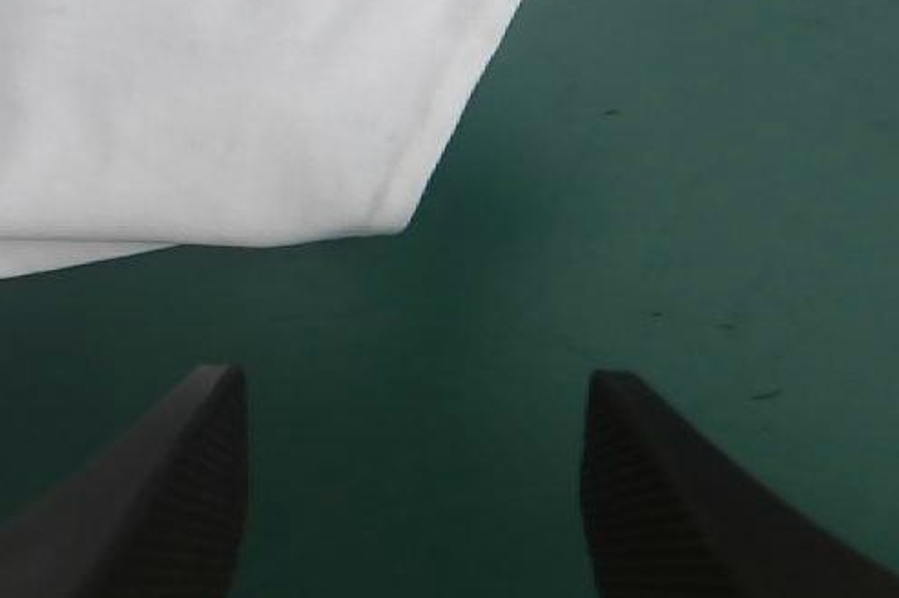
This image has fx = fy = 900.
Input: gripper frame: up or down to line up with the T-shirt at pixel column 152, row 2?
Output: up
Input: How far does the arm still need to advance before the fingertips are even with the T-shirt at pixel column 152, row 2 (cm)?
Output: approximately 14.2 centimeters
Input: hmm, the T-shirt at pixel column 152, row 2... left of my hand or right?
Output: left
